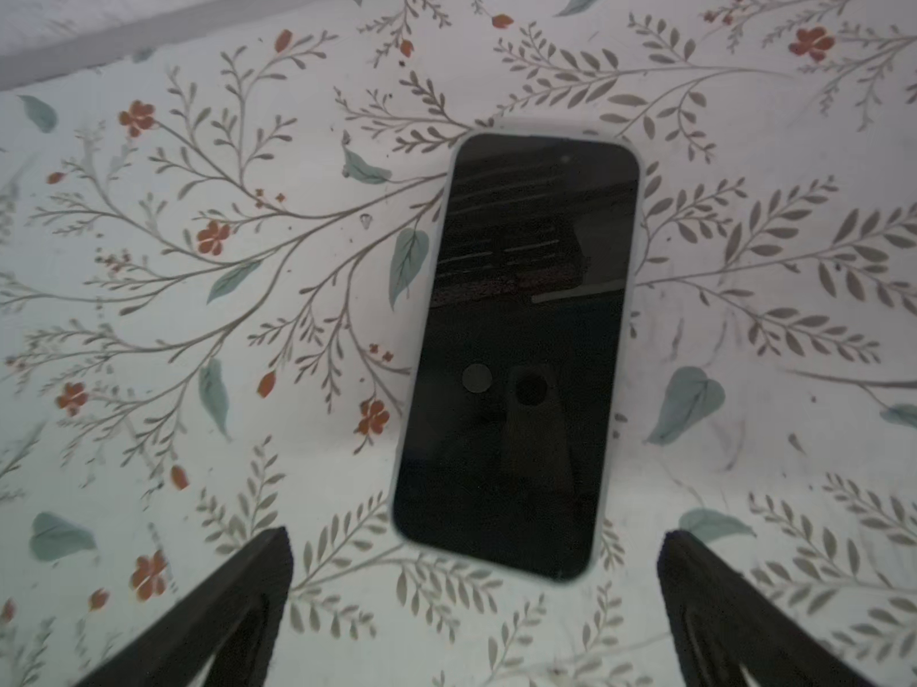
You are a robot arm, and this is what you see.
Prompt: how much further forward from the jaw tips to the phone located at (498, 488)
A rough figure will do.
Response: Approx. 4 centimetres.

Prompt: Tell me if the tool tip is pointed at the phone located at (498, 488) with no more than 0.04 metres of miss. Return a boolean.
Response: True

